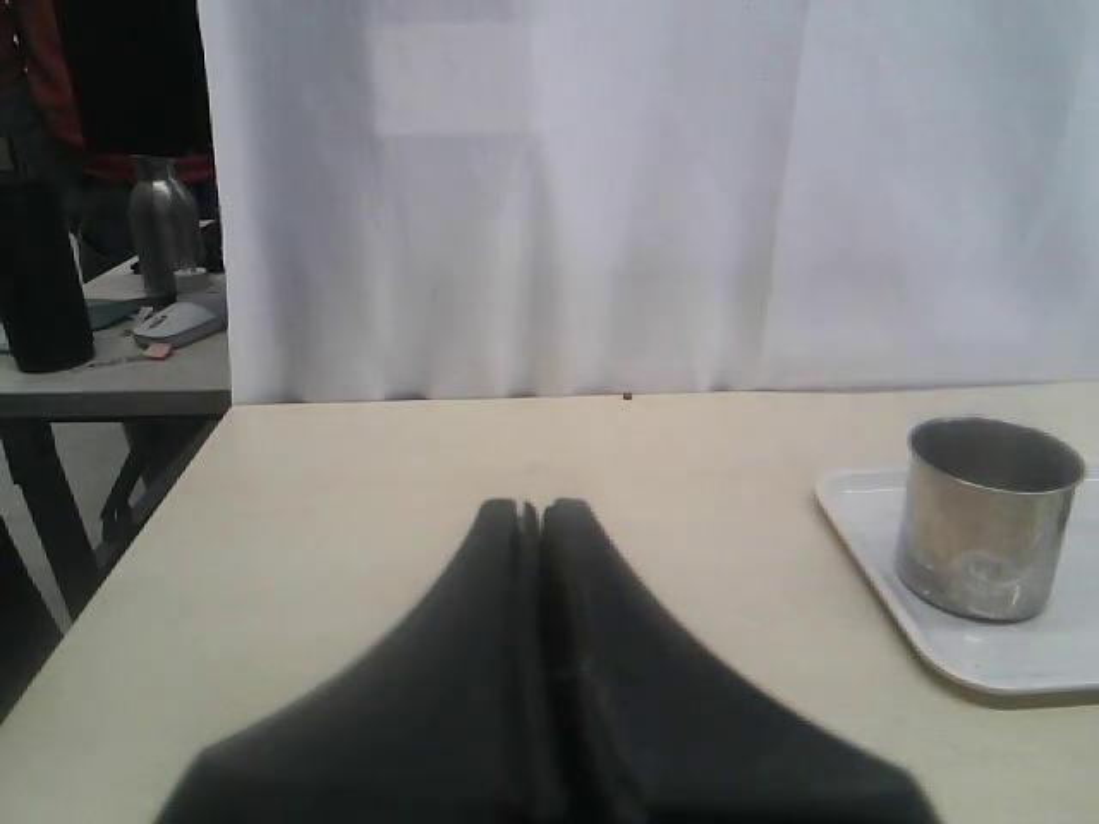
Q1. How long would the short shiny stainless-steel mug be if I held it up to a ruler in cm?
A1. 10

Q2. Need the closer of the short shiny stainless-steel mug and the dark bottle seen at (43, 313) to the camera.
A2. short shiny stainless-steel mug

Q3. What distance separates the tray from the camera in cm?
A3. 41

